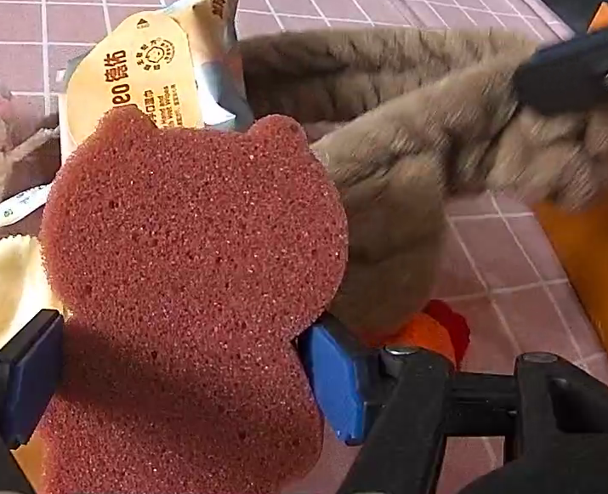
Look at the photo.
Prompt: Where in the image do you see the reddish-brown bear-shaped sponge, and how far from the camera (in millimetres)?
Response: <186, 252>, 131 millimetres

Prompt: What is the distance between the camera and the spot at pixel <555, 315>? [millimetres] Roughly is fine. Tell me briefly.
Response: 296 millimetres, roughly.

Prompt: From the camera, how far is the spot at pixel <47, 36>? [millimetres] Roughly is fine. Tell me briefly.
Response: 315 millimetres or so.

